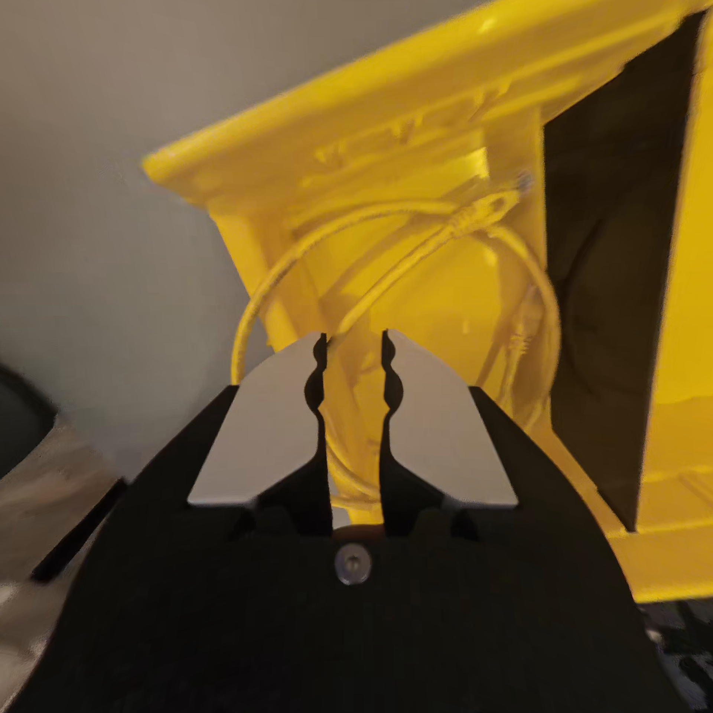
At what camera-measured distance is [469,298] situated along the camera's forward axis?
7.09 inches

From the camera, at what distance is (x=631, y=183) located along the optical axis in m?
0.105

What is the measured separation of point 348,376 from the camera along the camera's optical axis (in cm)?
20.7

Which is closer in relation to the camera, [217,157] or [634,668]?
[634,668]

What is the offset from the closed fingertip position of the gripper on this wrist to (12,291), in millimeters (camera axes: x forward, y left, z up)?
(51, 223, 33)

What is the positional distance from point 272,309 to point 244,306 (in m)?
0.070

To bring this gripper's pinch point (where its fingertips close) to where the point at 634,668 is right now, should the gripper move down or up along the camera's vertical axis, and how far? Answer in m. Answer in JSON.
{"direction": "down", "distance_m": 0.053}

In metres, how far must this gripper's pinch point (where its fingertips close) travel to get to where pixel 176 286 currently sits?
0.126

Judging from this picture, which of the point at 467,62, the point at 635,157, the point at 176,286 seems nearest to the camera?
the point at 467,62

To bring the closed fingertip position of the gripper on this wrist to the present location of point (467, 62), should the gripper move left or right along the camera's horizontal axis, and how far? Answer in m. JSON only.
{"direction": "right", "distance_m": 0.027}

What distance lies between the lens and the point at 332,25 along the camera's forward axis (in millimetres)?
134

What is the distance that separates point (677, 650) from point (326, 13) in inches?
86.45

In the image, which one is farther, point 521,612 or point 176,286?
point 176,286

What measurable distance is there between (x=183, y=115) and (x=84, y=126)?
5.3 centimetres

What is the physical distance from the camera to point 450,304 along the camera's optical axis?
7.20 inches

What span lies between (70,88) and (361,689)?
25.0cm

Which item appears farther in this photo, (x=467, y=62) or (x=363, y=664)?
(x=467, y=62)

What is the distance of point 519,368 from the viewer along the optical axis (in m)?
0.194

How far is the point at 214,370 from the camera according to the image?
0.214m

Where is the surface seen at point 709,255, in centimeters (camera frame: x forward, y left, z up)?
(16.1, -19.0, 5.4)

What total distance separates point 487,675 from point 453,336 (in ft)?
0.554

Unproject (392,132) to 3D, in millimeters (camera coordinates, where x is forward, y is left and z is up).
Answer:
(94, -11, 70)

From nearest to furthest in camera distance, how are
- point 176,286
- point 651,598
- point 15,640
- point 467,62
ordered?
1. point 467,62
2. point 651,598
3. point 176,286
4. point 15,640

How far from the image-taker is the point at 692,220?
6.08 inches

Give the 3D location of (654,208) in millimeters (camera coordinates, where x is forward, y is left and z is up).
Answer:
(99, -99, 49)

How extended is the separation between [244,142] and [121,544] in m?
0.089

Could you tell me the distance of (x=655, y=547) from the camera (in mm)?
145
